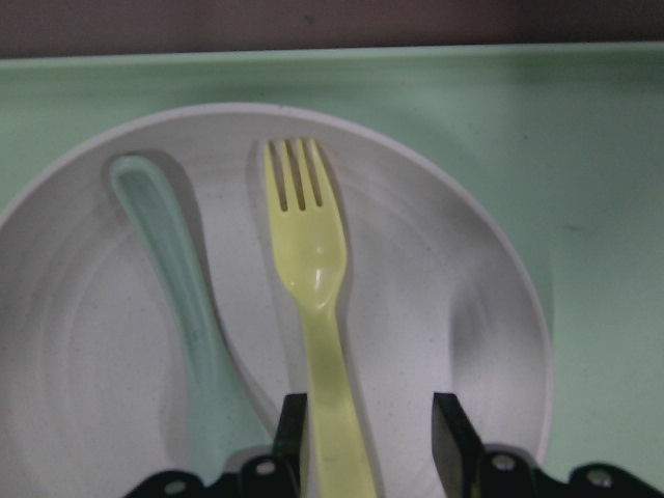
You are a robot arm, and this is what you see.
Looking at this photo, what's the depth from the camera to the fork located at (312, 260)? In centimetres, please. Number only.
16.5
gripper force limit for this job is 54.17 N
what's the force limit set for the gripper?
the gripper force limit is 54.17 N.
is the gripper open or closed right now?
it's open
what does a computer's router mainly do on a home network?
passes data between devices and the internet
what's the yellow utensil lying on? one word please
plate
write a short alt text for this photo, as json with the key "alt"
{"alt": "a yellow fork and a teal utensil on a pale round plate, with black gripper fingers at the bottom edge"}
